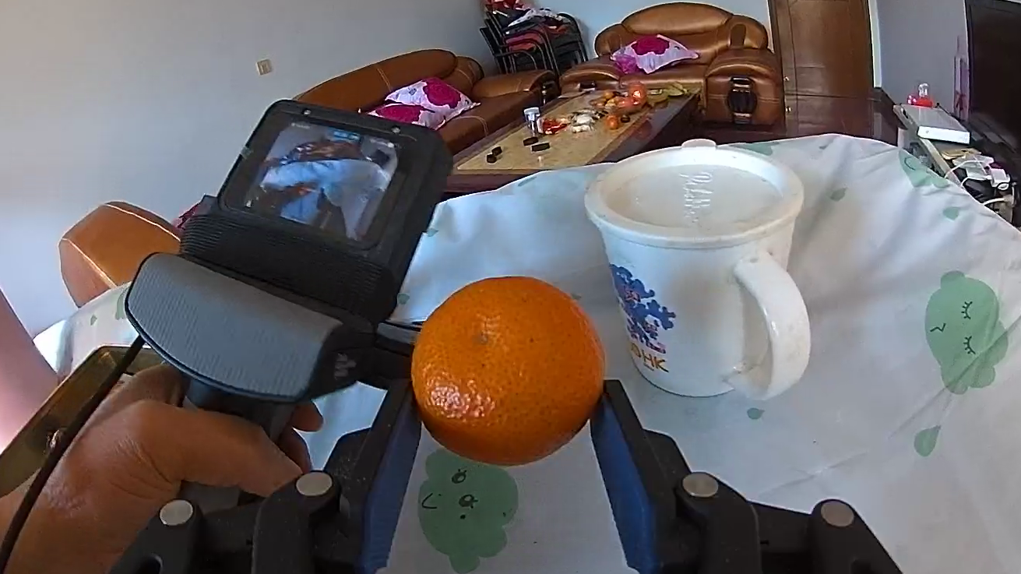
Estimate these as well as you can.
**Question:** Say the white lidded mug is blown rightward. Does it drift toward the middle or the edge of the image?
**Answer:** the edge

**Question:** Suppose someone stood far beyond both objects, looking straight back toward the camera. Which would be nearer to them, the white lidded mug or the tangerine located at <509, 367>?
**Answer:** the white lidded mug

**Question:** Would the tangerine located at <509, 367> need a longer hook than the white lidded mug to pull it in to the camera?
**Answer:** no

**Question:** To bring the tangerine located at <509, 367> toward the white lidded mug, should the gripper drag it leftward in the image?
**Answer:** no

